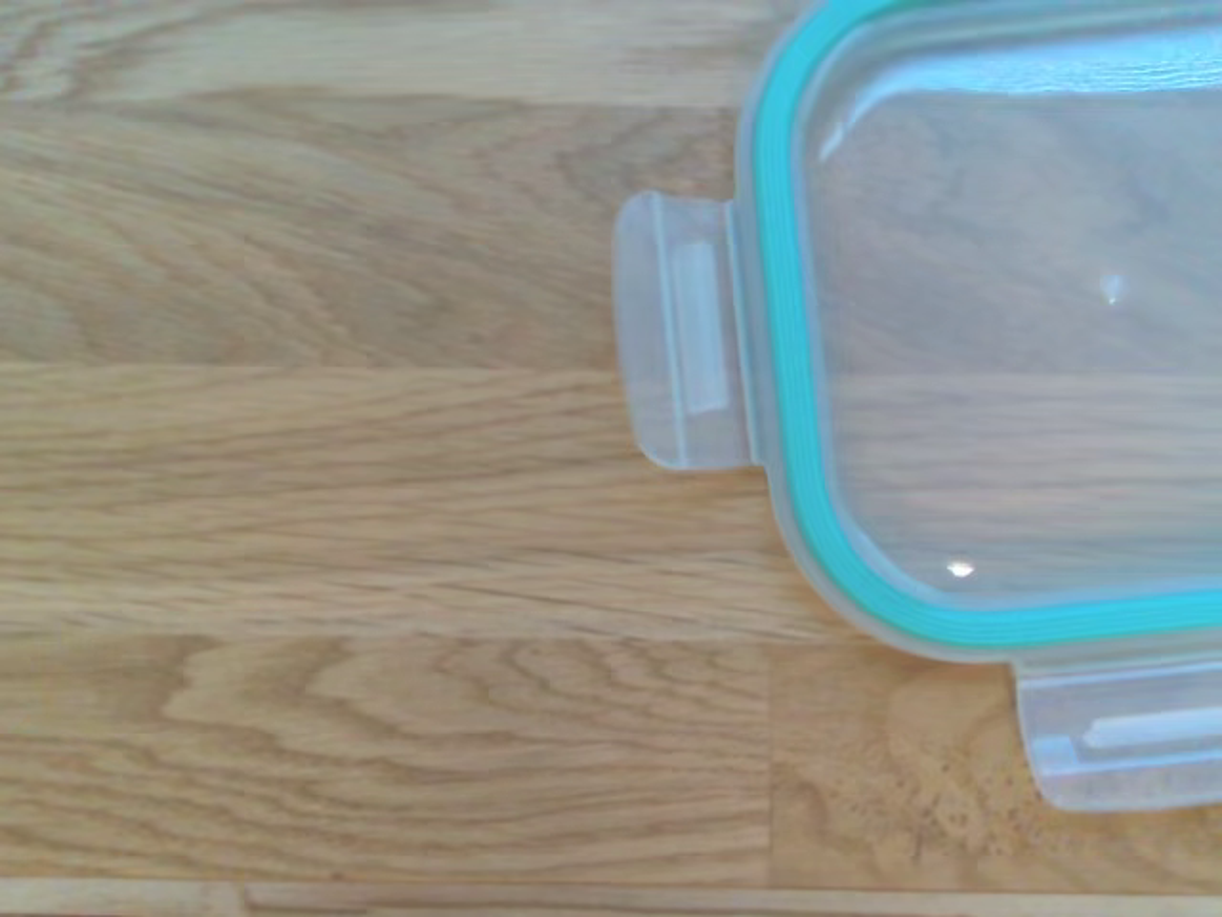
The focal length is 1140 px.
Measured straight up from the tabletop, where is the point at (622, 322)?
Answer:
About 0.0 centimetres
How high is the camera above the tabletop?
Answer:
About 21.5 centimetres
